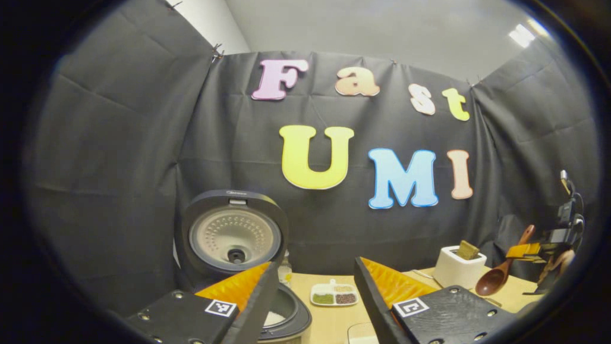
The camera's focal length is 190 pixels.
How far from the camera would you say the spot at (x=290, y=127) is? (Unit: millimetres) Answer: 949 millimetres
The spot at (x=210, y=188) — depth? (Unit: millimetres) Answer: 867 millimetres
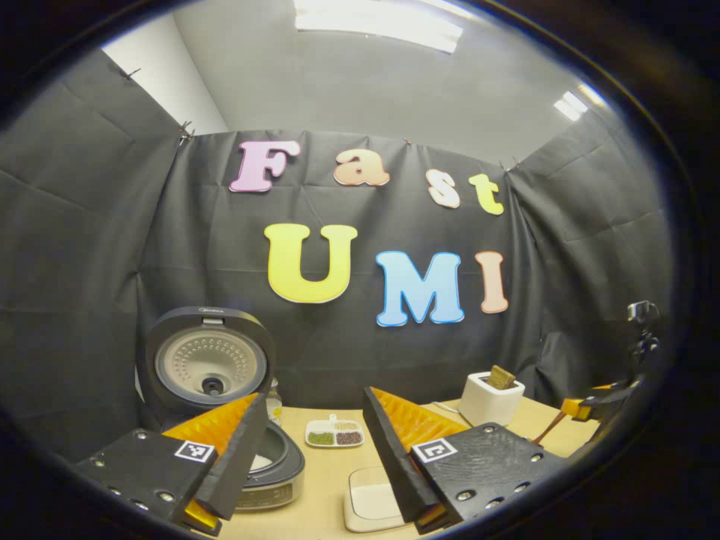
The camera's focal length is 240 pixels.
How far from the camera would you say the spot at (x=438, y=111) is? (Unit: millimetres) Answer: 1958 millimetres
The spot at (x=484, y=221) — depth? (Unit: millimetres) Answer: 1120 millimetres
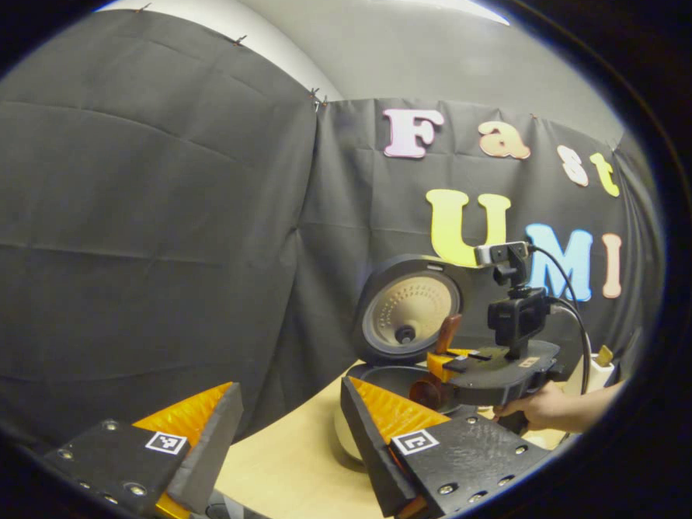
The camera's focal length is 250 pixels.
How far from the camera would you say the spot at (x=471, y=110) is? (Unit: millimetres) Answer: 1011 millimetres
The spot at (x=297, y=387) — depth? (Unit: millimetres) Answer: 1097 millimetres
